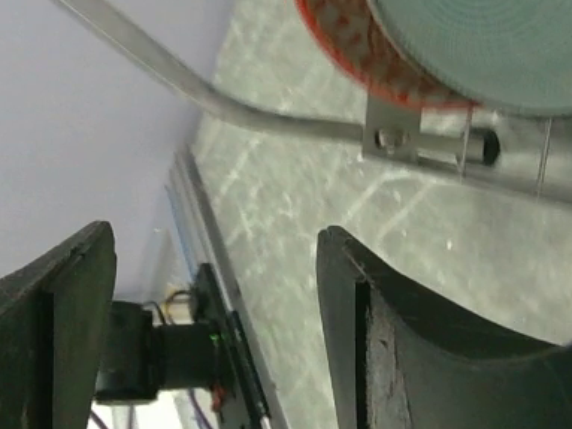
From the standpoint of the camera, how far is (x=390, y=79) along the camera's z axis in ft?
0.648

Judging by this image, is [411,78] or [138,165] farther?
[138,165]

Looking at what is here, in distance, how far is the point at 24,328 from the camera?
8.8 centimetres

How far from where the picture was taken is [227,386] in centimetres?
56.8

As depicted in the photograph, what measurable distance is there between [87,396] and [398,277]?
0.227ft

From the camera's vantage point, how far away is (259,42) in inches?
22.07

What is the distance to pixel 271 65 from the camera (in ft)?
1.748

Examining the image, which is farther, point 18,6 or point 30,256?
point 30,256

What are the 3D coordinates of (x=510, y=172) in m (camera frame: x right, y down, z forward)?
(0.106, -0.020, 0.288)

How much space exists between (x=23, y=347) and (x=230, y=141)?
21.24 inches

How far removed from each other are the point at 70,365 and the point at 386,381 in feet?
0.199

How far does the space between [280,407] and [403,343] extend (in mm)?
437

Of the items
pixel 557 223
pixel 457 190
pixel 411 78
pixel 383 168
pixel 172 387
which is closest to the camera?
pixel 411 78

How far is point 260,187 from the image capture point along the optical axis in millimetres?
543

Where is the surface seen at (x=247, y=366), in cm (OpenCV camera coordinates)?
(-3.6, 13.5, 53.6)

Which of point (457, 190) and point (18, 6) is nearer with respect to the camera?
point (457, 190)

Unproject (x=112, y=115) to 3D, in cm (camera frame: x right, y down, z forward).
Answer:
(-21.5, -12.2, 70.9)

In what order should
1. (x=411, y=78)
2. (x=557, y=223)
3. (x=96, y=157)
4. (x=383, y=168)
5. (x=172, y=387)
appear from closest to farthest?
1. (x=411, y=78)
2. (x=557, y=223)
3. (x=383, y=168)
4. (x=172, y=387)
5. (x=96, y=157)

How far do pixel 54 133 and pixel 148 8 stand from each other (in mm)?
198

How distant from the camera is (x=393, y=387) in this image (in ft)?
0.261

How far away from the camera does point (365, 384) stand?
96 mm

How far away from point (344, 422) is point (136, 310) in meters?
0.448

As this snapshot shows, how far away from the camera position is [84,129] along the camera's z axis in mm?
707
